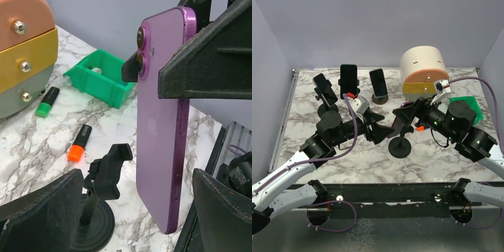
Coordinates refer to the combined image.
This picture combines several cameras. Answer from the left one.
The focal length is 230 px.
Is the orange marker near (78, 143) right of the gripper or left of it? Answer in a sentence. Pretty sure it's left.
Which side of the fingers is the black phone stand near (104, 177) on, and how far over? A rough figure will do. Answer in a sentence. It comes to 4 cm left.
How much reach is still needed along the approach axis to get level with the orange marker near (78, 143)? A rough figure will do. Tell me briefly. 25 cm more.
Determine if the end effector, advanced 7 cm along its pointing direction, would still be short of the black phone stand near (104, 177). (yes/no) no
